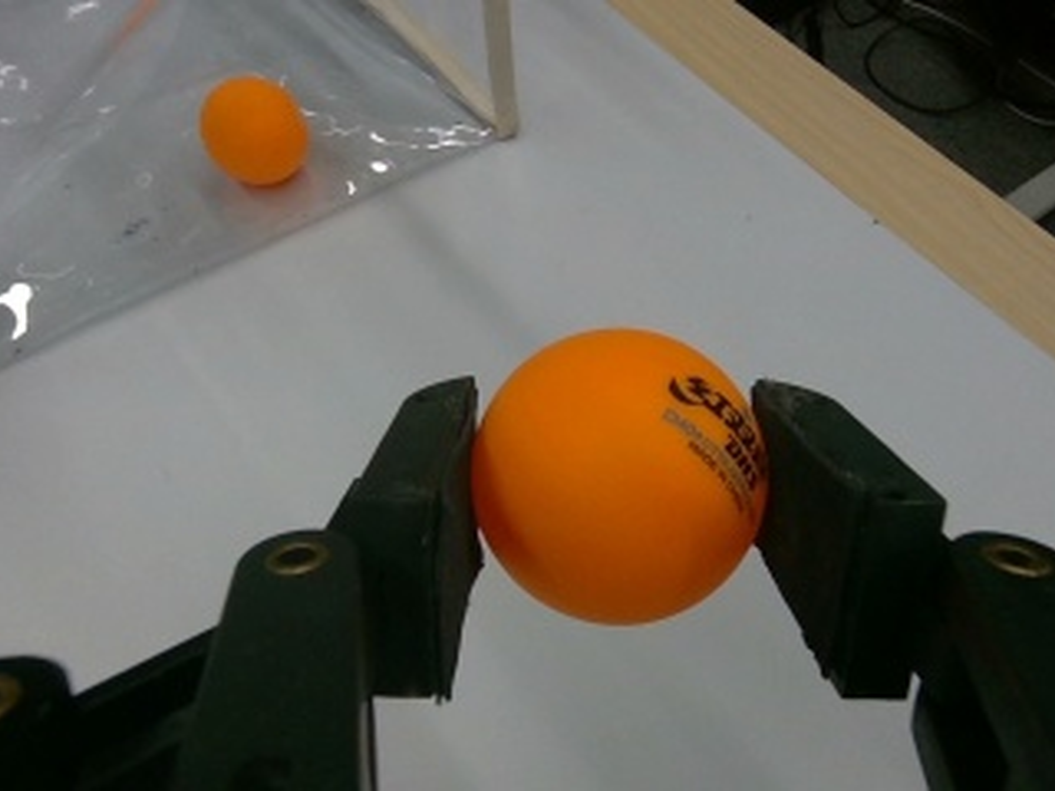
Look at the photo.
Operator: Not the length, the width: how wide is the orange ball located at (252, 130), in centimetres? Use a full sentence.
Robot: The width of the orange ball located at (252, 130) is 3.8 cm.
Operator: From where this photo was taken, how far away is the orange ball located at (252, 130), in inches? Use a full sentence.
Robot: The z-distance from the camera to the orange ball located at (252, 130) is 10.6 in.
